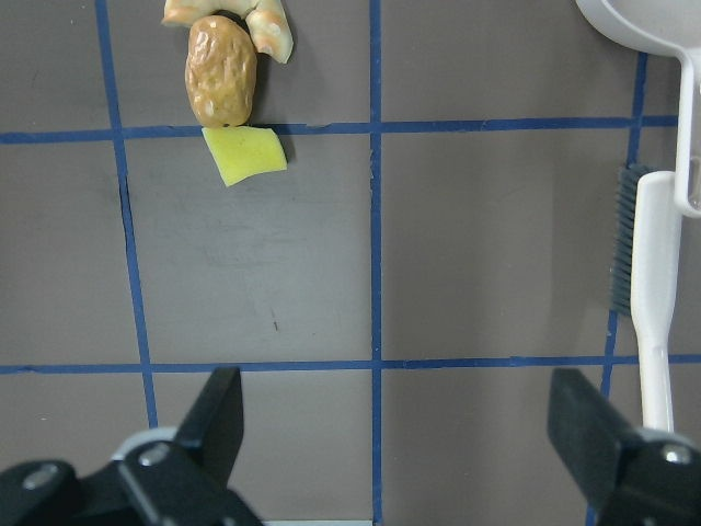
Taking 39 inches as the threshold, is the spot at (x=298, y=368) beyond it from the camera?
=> no
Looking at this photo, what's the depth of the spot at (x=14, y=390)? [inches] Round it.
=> 21 inches
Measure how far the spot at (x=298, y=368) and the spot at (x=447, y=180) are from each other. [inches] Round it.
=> 9 inches
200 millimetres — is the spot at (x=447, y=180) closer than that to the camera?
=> no
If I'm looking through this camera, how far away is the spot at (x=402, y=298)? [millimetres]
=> 509 millimetres
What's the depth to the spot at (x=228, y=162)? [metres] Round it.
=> 0.45 metres
